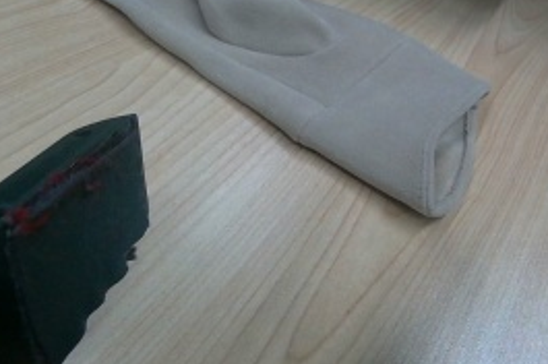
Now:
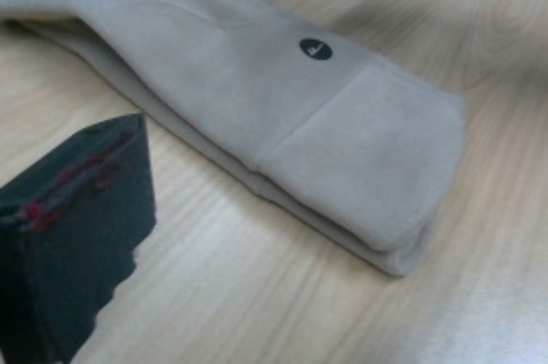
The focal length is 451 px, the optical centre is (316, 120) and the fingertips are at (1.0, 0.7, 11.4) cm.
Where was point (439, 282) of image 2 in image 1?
[471, 230]
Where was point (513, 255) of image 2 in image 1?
[544, 209]
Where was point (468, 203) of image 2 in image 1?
[500, 160]
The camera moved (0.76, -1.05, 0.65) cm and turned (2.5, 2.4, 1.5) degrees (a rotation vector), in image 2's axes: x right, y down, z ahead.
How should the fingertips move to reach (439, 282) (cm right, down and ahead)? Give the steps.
Match in image 1: (471, 230)
Lens distortion: small
With the camera's turn undone = (471, 230) rotated by (-2.5, -2.4, -1.5) degrees = (455, 246)
Shift in y = 246 - 282 = -36 px
Pixels from centre = 246 - 120 = 126 px
Depth = (focal length * move down - pixels from centre * move ahead) / shift = (451 * (-1.05) - 126 * 0.65) / (-36) = (-473.55 - 81.9) / (-36) = -555.45 / (-36) = 15.4 cm
Right of the camera = (x - centre x) * depth / focal length = (439 - 316) * 15.4 / 451 = 4.2 cm
Down from the camera = (y - centre y) * depth / focal length = (282 - 120) * 15.4 / 451 = 5.5 cm
Offset = (right, down, depth) - fingertips = (4.2, 5.5, 15.4) - (1.0, 0.7, 11.4) = (3.2, 4.8, 4.0) cm
Between the fingers? no
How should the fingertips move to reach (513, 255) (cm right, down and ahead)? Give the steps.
Match in image 1: (544, 209)
Lens distortion: small
With the camera's turn undone = (544, 209) rotated by (-2.5, -2.4, -1.5) degrees = (525, 222)
Shift in y = 222 - 255 = -33 px
Pixels from centre = 222 - 120 = 102 px
Depth = (focal length * move down - pixels from centre * move ahead) / shift = (451 * (-1.05) - 102 * 0.65) / (-33) = (-473.55 - 66.3) / (-33) = -539.85 / (-33) = 16.4 cm
Right of the camera = (x - centre x) * depth / focal length = (513 - 316) * 16.4 / 451 = 7.2 cm
Down from the camera = (y - centre y) * depth / focal length = (255 - 120) * 16.4 / 451 = 4.9 cm
Offset = (right, down, depth) - fingertips = (7.2, 4.9, 16.4) - (1.0, 0.7, 11.4) = (6.2, 4.2, 5.0) cm
Between the fingers? no
